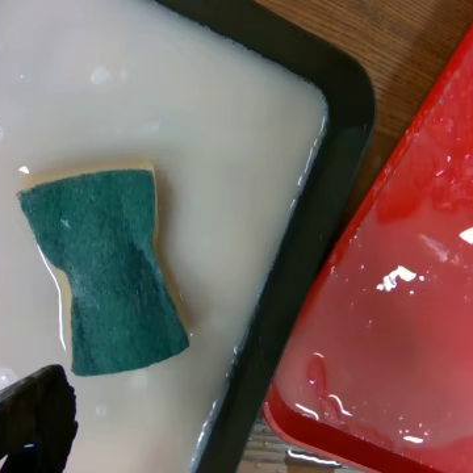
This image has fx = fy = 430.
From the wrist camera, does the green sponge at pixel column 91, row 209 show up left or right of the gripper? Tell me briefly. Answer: Looks like left.
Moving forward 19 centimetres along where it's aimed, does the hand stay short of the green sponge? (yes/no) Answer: no
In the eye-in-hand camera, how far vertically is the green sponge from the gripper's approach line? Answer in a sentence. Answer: Offset is 0.5 centimetres up.
